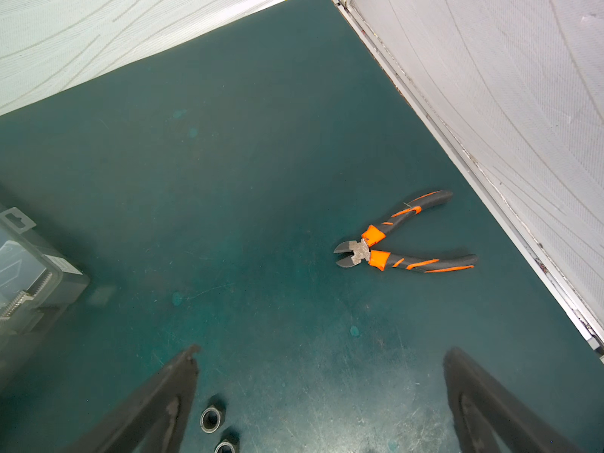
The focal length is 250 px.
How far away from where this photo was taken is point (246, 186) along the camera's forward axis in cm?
34.9

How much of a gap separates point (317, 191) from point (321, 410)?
0.754 ft

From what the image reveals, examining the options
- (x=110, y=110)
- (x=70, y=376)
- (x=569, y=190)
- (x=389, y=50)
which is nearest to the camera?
(x=569, y=190)

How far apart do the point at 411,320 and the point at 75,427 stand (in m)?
0.374

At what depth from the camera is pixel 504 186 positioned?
1.112 feet

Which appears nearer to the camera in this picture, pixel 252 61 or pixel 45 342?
pixel 45 342

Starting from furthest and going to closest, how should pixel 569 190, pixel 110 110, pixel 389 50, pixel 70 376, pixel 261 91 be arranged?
pixel 389 50 > pixel 110 110 > pixel 261 91 > pixel 70 376 > pixel 569 190

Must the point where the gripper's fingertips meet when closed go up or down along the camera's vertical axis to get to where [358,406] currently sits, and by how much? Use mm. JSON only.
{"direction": "down", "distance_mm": 124}

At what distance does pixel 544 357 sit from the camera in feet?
0.821

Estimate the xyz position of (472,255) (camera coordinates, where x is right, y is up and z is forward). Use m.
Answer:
(0.187, -0.029, 0.269)

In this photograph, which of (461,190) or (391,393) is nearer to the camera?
(391,393)

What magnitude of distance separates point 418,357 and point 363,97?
0.326m

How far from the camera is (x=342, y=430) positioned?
10.16 inches

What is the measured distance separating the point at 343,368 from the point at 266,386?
0.084m

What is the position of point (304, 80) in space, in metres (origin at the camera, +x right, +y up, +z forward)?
(0.005, 0.212, 0.389)

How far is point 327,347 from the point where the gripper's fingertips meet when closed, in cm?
20.2

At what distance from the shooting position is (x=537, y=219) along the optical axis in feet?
1.022

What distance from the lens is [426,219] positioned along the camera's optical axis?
1.001 feet

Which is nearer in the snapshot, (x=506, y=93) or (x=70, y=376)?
(x=506, y=93)

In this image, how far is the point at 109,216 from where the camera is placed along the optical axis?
1.189 ft

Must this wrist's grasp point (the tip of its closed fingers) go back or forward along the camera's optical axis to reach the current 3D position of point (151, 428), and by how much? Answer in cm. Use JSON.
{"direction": "back", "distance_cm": 2.6}

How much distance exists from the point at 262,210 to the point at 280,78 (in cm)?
20.7

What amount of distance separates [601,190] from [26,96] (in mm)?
785

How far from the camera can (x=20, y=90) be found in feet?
1.426

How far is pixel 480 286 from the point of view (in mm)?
276

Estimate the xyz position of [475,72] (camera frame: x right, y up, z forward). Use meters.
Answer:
(0.219, 0.182, 0.301)

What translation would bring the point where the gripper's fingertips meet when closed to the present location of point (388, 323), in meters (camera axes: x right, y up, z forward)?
(0.091, -0.052, 0.184)
